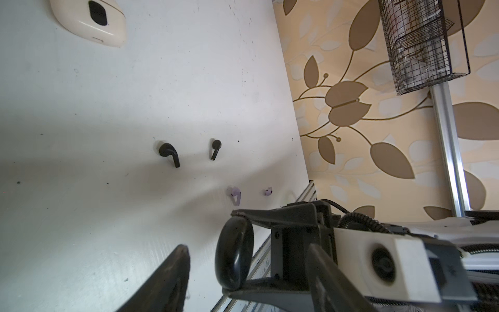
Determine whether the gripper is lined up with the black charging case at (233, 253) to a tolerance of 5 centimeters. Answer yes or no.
yes
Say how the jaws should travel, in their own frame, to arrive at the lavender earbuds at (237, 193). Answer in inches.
left by 0.7 inches, then down by 4.0 inches, then forward by 7.1 inches
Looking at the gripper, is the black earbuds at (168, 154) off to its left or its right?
left
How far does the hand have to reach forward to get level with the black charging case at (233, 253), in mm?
around 18 millimeters
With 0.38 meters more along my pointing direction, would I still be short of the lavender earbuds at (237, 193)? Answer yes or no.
no
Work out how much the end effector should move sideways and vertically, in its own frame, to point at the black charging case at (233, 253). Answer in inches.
left by 0.4 inches, then down by 0.9 inches
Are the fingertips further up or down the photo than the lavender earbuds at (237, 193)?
down
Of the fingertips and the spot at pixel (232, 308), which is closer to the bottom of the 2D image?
the spot at pixel (232, 308)
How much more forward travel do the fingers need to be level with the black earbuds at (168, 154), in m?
around 0.129 meters
